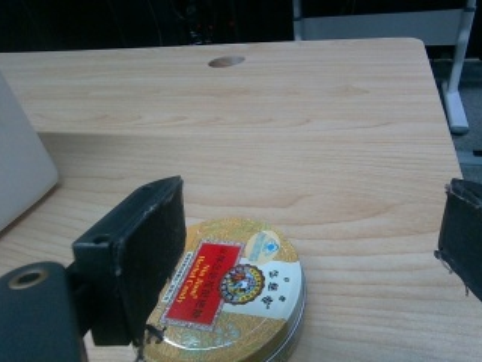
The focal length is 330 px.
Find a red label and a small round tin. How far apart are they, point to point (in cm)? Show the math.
Red label: pixel (196, 302), depth ≈ 12.3 cm
Small round tin: pixel (225, 317), depth ≈ 11.7 cm
Offset in the image plane ≈ 1.2 cm
Depth offset = 12.3 - 11.7 = 0.6 cm
Straight-line distance = sqrt(offset in the image plane^2 + depth offset^2) = sqrt(1.2^2 + 0.6^2) = 1.3 cm
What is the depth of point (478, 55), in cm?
180.1
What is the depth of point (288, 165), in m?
0.230
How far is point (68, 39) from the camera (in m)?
1.525
